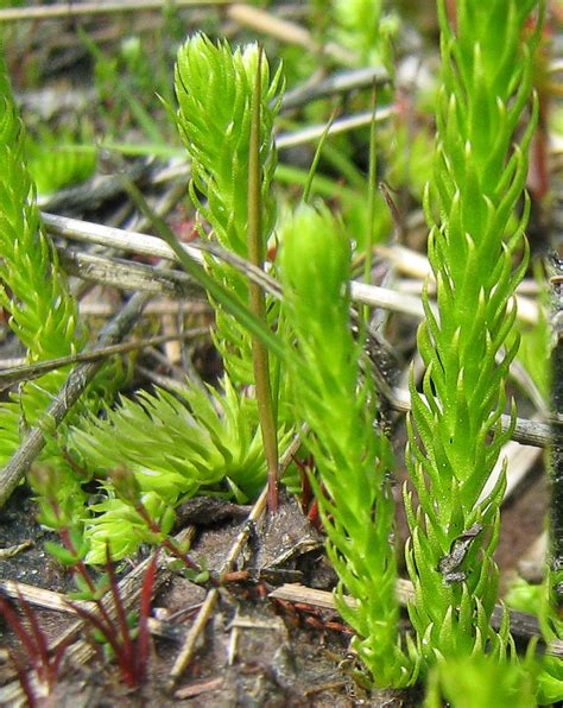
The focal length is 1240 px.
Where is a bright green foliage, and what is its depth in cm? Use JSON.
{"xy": [342, 438], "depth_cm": 10.6}
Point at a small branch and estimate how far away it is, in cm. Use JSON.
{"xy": [128, 275], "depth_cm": 15.4}
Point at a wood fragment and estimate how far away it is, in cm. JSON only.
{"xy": [225, 568], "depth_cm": 12.7}
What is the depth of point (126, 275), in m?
0.154
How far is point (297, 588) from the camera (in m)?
0.126
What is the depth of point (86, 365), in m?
0.145
